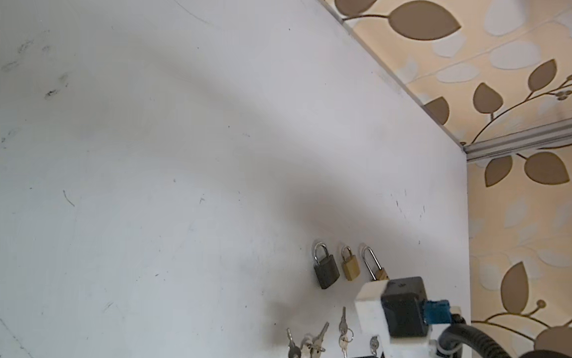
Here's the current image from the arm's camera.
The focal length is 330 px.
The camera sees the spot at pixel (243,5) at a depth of 398 mm.
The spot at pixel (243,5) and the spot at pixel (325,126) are 162 mm apart.
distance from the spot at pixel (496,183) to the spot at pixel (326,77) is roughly 588 mm
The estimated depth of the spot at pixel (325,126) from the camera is 455 mm.
